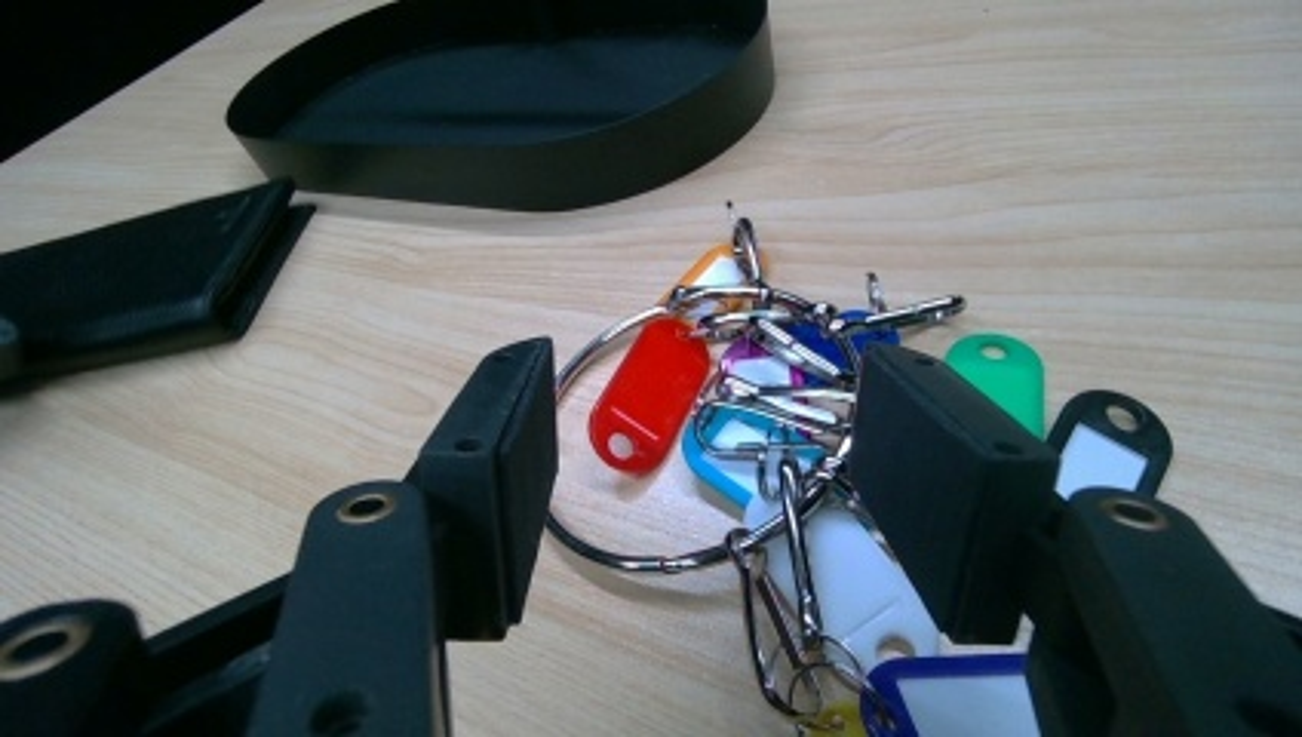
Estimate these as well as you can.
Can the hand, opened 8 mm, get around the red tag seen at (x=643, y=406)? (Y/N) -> N
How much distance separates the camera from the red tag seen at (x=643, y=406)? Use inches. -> approx. 6.7 in
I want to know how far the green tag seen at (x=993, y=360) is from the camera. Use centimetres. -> approx. 16.2 cm
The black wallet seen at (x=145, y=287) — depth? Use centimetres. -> approx. 26.4 cm
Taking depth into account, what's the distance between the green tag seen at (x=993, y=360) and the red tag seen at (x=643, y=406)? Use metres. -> approx. 0.087 m
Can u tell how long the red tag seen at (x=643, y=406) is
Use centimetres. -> approx. 4.3 cm
